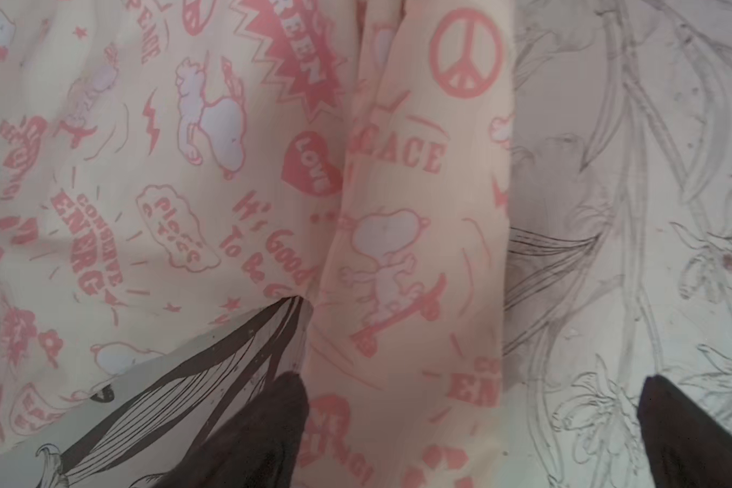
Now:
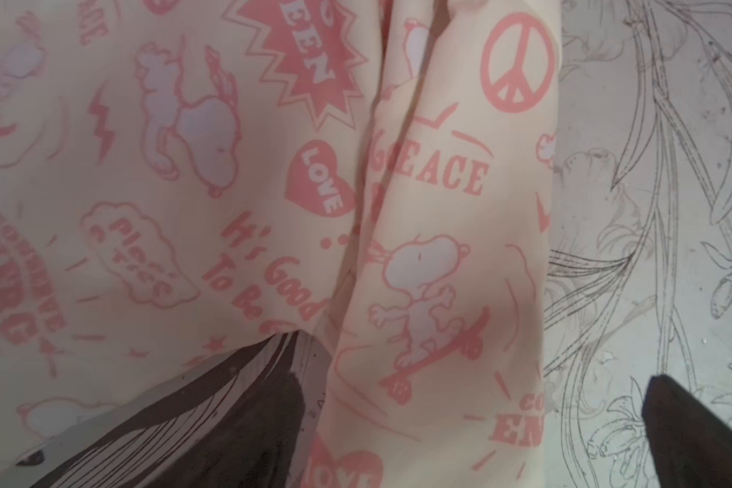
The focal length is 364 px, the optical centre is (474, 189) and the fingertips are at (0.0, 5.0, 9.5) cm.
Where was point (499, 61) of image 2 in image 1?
[448, 52]
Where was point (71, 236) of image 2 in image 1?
[131, 213]
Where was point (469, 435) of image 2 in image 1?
[427, 390]
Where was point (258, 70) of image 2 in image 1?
[261, 74]
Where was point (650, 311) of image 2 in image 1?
[616, 289]
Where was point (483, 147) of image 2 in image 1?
[438, 130]
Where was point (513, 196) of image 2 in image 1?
[469, 174]
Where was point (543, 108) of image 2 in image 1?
[494, 93]
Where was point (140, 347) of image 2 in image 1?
[175, 302]
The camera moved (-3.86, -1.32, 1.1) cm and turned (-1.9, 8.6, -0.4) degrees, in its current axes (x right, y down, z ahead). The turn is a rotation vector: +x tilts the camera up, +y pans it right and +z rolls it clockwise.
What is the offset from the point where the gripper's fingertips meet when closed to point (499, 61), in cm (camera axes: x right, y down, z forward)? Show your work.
In image 1: (448, 52)
Lens distortion: small
Corrected for the turn = (448, 52) rotated by (1.9, -8.6, 0.4) degrees = (392, 34)
Shift in x = 392 - 499 = -107 px
Pixels from centre = 392 - 474 = -82 px
Depth = (focal length * move right - pixels from centre * move ahead) / shift = (364 * (-3.86) - (-82) * 1.1) / (-107) = (-1405.04 - (-90.2)) / (-107) = -1314.84 / (-107) = 12.3 cm
Right of the camera ~ 0.8 cm
Down from the camera ~ -4.0 cm
Offset = (right, down, depth) - fingertips = (0.8, -4.0, 12.3) - (0.0, 5.0, 9.5) = (0.8, -9.0, 2.8) cm
Between the fingers? no
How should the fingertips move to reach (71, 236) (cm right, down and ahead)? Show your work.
In image 1: (131, 213)
Lens distortion: small
Corrected for the turn = (131, 213) rotated by (1.9, -8.6, 0.4) degrees = (10, 201)
Shift in x = 10 - 71 = -61 px
Pixels from centre = 10 - 474 = -464 px
Depth = (focal length * move right - pixels from centre * move ahead) / shift = (364 * (-3.86) - (-464) * 1.1) / (-61) = (-1405.04 - (-510.4)) / (-61) = -894.64 / (-61) = 14.7 cm
Right of the camera = (x - centre x) * depth / focal length = (71 - 474) * 14.7 / 364 = -16.3 cm
Down from the camera = (y - centre y) * depth / focal length = (236 - 189) * 14.7 / 364 = 1.9 cm
Offset = (right, down, depth) - fingertips = (-16.3, 1.9, 14.7) - (0.0, 5.0, 9.5) = (-16.3, -3.1, 5.2) cm
Between the fingers? no
